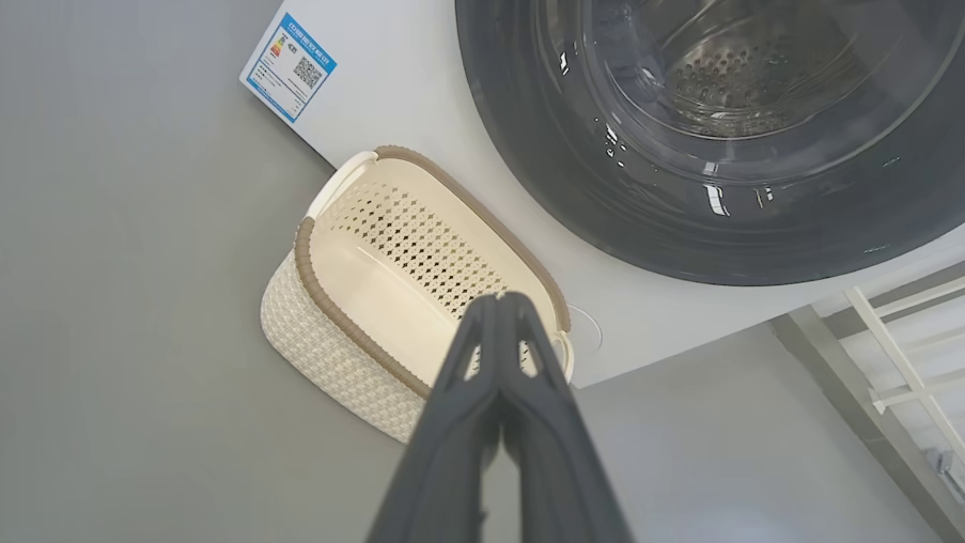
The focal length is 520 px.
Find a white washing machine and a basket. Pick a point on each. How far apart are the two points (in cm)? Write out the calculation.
White washing machine: pixel (777, 64), depth ≈ 44.1 cm
Basket: pixel (407, 251), depth ≈ 60.1 cm
Gap across the image ≈ 38.4 cm
Depth gap = 60.1 − 44.1 = 16.0 cm
Total distance = √(gap across the image² + depth gap²) = √(38.4² + 16.0²) = 41.6 cm
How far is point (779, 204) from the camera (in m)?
0.45
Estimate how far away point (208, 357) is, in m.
0.43
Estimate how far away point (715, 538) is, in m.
0.81
